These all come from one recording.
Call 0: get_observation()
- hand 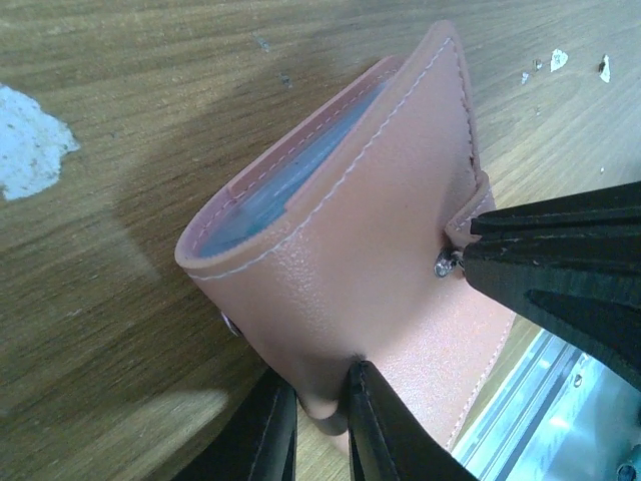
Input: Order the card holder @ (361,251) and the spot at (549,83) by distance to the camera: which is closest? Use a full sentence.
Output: In this photo, of the card holder @ (361,251) and the spot at (549,83), the one closer to the camera is the card holder @ (361,251).
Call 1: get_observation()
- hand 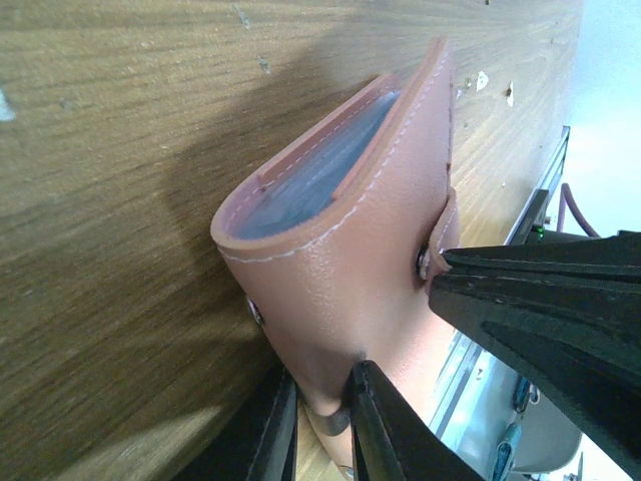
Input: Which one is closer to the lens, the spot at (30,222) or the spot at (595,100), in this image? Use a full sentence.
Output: Between the spot at (30,222) and the spot at (595,100), the one more in the foreground is the spot at (30,222).
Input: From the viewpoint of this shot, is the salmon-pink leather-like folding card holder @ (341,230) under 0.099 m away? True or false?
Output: True.
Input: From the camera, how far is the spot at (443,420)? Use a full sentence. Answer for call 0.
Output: The photo places the spot at (443,420) at a depth of 0.132 m.
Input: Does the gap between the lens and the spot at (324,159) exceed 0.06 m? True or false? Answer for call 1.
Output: True.
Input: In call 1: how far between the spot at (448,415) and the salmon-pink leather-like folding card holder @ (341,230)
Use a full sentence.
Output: Measured in 3D, the distance from the spot at (448,415) to the salmon-pink leather-like folding card holder @ (341,230) is 0.239 m.
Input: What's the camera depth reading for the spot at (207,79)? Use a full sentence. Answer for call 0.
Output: In camera coordinates, the spot at (207,79) has a depth of 0.071 m.
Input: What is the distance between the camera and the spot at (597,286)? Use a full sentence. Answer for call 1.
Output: Along the camera's viewing axis, the spot at (597,286) is 0.082 m out.
